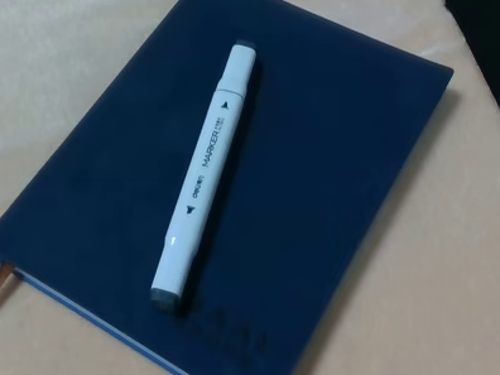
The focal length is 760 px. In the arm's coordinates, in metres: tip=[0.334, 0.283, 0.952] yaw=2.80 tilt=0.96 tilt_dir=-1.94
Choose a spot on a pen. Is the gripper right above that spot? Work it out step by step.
Pen: at (205, 172)
Where the gripper would land: below the image
Offset right in the image ≈ 0.024 m
Offset up in the image ≈ 0.143 m
Image right, in the arm's axes = (cos(yaw), sin(yaw)) = (cos(2.80), sin(2.80)) = (-0.942, 0.335)
Image up, in the arm's axes = (-sin(yaw), cos(yaw)) = (-0.335, -0.942)
Move = offset right × image right + offset up × image up = 0.024 × (-0.942, 0.335) + 0.143 × (-0.335, -0.942) = (-0.071, -0.127) m
New position = tip + move = (0.334, 0.283) + (-0.071, -0.127) = (0.263, 0.156) m
Length of the move = √((-0.071)² + (-0.127)²) = 0.145 m
Lined up (within 0.02 m)? 0.145 ≥ 0.02, so no
